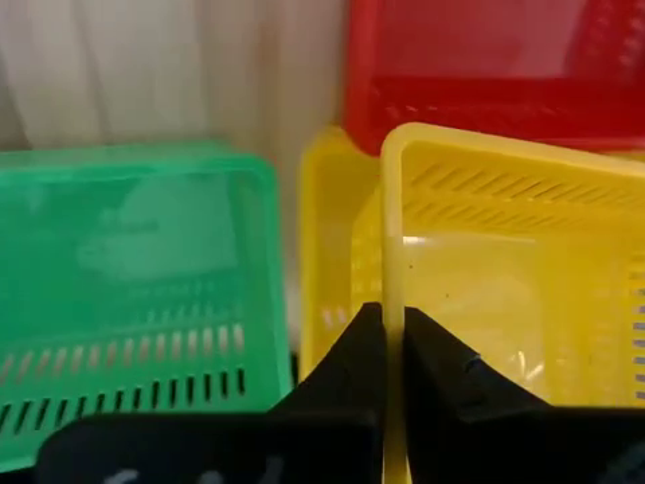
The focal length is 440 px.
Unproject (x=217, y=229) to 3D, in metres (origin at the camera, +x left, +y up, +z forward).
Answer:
(0.049, 0.006, 0.208)

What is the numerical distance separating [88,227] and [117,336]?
0.202ft

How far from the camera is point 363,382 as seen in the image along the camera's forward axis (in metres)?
0.07

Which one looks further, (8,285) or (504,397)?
(8,285)

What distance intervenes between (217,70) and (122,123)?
1.72 inches

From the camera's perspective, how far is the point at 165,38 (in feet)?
0.56

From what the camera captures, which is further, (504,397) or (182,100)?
(182,100)

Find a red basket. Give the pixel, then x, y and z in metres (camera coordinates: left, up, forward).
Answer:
(554,67), at (-0.108, 0.081, 0.196)

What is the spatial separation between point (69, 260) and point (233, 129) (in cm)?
9.3

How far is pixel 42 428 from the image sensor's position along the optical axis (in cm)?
19.1

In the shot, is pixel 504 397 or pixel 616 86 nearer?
pixel 504 397

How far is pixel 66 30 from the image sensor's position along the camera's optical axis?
0.532 ft

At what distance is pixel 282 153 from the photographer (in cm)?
20.2

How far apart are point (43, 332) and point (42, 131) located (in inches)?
3.85

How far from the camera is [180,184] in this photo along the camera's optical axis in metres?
0.19

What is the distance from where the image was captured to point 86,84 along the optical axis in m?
0.17

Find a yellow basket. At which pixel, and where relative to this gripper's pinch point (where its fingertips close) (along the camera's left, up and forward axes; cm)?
[567,269], offset (-8.7, 0.7, 7.1)

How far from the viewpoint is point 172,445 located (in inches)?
1.43

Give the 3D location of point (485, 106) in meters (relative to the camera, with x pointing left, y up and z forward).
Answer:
(-0.067, 0.055, 0.174)
